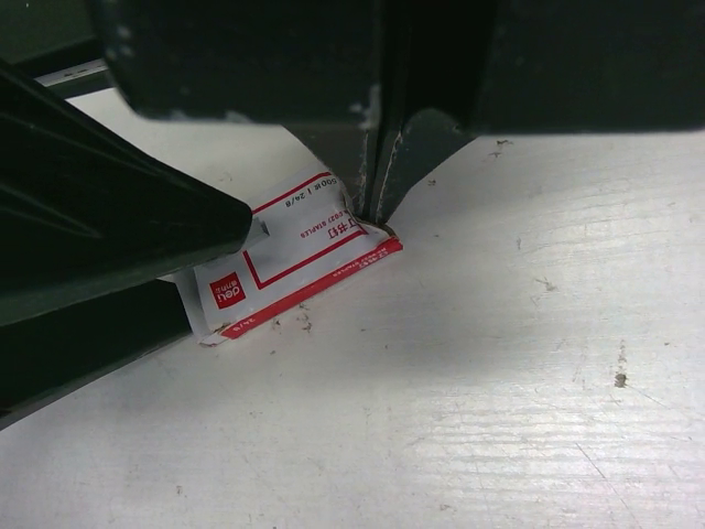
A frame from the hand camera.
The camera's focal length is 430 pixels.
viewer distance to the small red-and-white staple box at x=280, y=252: 0.146 m
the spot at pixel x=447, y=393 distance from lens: 0.131 m
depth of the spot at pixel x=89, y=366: 0.132 m
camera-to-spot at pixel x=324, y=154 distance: 0.088 m
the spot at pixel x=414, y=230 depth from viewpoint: 0.147 m
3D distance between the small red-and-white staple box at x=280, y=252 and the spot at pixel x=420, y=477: 0.082 m
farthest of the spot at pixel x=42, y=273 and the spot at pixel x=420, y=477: The spot at pixel x=420, y=477
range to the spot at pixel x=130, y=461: 0.153 m
